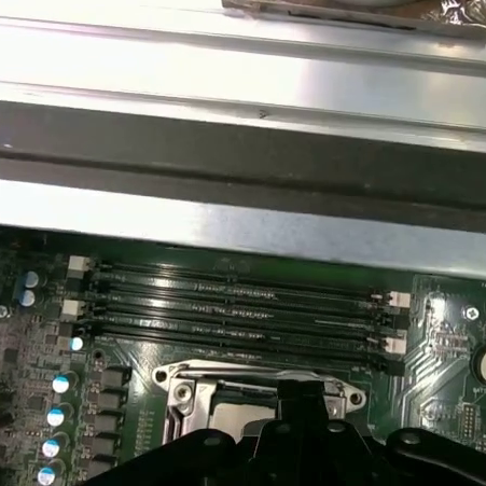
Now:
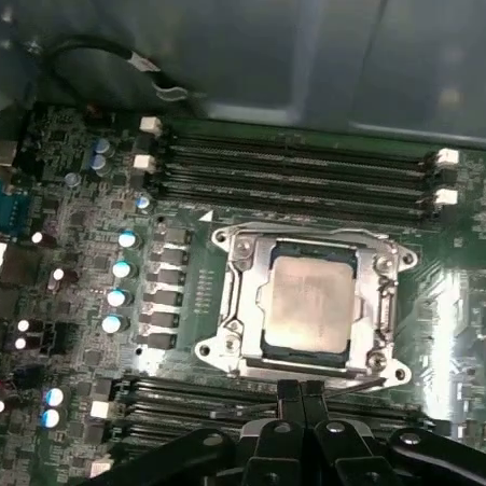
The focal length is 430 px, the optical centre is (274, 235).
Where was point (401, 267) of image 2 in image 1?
[349, 408]
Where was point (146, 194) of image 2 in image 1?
[80, 331]
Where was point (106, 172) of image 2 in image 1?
[38, 304]
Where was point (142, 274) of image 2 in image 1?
[80, 415]
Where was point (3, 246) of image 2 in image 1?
out of view
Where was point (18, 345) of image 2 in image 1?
out of view
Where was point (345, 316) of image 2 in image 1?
hidden
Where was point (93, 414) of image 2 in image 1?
out of view
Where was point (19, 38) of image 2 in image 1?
out of view
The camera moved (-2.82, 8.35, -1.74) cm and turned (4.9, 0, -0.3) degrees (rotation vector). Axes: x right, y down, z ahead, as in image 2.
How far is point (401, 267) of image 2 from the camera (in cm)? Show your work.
Same point in image 1: (349, 408)
Lens distortion: small
With the camera's turn undone = (349, 408) rotated by (-4.9, 0, 0.3) degrees = (351, 453)
Disparity in y = 453 - 267 = 186 px
Pixels from centre = 453 - 235 = 218 px
Depth = (focal length * move down - pixels from centre * move ahead) / disparity = (430 * 8.35 - 218 * (-1.74)) / 186 = (3590.5 - (-379.32)) / 186 = 3969.82 / 186 = 21.3 cm
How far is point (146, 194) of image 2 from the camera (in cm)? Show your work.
Same point in image 1: (80, 331)
Lens distortion: small
With the camera's turn undone = (80, 331) rotated by (-4.9, 0, 0.3) degrees = (75, 369)
Disparity in y = 369 - 194 = 175 px
Pixels from centre = 369 - 235 = 134 px
Depth = (focal length * move down - pixels from centre * move ahead) / disparity = (430 * 8.35 - 134 * (-1.74)) / 175 = (3590.5 - (-233.16)) / 175 = 3823.66 / 175 = 21.8 cm
